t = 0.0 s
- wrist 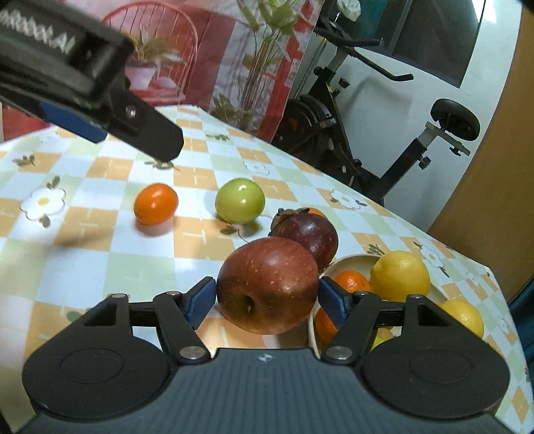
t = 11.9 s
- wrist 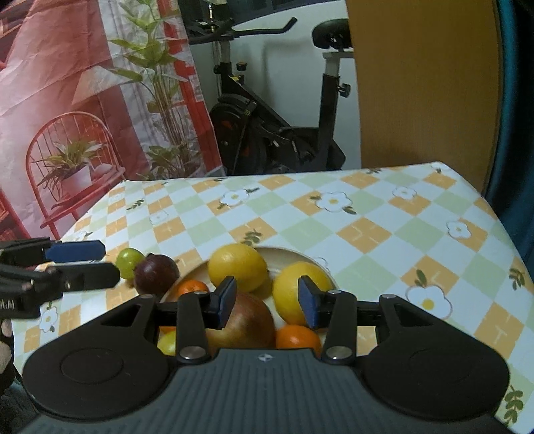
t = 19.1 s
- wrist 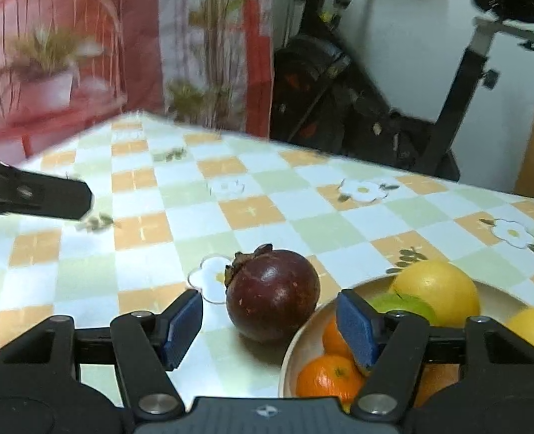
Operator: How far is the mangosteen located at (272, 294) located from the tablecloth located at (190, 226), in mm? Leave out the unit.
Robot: 164
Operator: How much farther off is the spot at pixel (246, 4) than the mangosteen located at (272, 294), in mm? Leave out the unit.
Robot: 806
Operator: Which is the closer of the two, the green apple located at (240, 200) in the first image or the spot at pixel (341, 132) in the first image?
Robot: green apple located at (240, 200) in the first image
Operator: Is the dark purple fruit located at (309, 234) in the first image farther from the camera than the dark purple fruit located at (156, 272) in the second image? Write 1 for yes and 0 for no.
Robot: 0
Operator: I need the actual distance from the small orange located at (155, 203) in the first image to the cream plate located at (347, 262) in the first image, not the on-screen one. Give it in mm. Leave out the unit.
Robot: 178
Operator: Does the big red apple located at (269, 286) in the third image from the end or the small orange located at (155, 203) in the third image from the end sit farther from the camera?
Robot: small orange
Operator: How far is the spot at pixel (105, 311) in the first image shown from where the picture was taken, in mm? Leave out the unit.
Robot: 69
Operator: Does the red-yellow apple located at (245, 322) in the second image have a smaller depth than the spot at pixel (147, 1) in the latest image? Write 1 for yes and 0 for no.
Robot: 1
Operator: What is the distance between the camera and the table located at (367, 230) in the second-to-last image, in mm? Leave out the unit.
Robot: 320
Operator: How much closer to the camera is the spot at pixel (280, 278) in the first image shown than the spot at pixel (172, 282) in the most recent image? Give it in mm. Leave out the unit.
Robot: 170
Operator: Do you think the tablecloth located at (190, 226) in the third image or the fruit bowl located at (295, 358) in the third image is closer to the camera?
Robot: fruit bowl
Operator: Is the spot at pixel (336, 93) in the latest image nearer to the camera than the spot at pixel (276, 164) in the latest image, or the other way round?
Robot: spot at pixel (276, 164) in the latest image
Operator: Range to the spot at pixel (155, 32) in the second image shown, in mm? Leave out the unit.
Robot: 808
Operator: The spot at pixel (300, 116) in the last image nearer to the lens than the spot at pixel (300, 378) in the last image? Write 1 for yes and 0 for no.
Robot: 0
